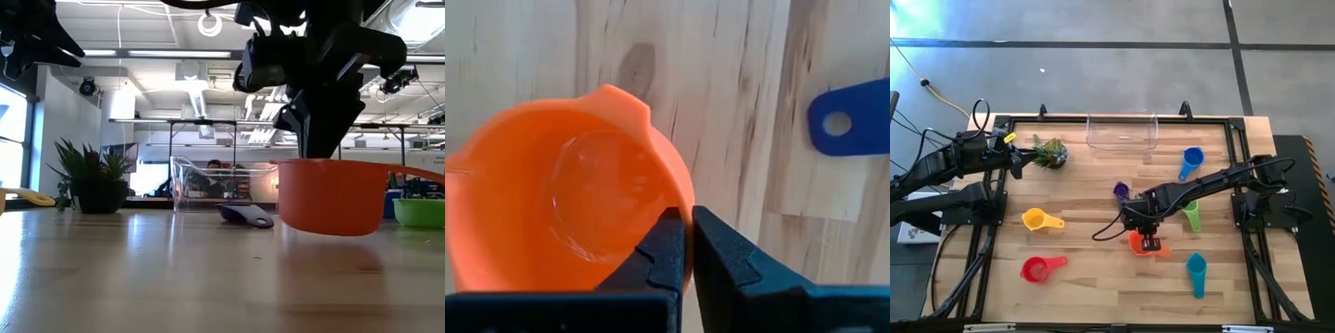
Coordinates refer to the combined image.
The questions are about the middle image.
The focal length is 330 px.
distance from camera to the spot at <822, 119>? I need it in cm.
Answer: 14.9 centimetres.
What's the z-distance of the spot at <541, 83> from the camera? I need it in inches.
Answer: 6.3 inches.
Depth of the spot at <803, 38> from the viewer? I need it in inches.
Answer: 5.8 inches.
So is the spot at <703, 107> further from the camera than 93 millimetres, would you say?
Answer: Yes.
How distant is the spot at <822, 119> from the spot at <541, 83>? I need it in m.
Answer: 0.132 metres.
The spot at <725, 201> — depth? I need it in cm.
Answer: 16.1 centimetres.
